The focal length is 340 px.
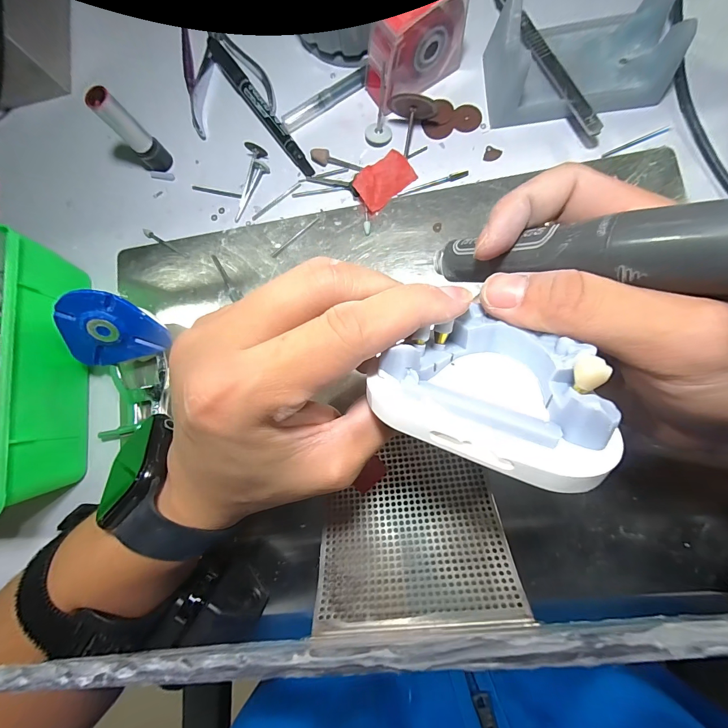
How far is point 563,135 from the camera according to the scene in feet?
0.758

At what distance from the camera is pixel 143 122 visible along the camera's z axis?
26.7cm

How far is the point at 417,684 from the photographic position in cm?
22.2

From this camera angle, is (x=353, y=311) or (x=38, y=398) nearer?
(x=353, y=311)

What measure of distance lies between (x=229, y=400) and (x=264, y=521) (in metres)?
0.191

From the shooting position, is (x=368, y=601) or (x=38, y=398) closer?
(x=368, y=601)

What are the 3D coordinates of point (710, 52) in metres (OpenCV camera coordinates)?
(0.232, -0.209, 0.226)

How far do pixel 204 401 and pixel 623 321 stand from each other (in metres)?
0.131

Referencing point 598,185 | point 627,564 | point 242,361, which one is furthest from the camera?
point 627,564

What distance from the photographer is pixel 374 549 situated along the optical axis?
0.182m

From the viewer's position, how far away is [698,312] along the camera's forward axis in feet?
0.324

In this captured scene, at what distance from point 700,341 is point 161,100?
0.367 metres

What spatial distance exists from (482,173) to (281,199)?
14.5 centimetres

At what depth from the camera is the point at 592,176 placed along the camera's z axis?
5.03 inches

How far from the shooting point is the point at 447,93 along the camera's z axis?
0.243 m

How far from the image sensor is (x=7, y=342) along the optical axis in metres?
0.194

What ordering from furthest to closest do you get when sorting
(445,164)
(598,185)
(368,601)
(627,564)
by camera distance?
1. (445,164)
2. (627,564)
3. (368,601)
4. (598,185)

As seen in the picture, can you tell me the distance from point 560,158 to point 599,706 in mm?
329

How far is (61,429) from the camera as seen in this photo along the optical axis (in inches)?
8.87

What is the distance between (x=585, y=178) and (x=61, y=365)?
0.314 meters

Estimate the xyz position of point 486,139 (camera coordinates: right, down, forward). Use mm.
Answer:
(86, -157, 236)

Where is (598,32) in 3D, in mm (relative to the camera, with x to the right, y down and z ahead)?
(159, -225, 229)
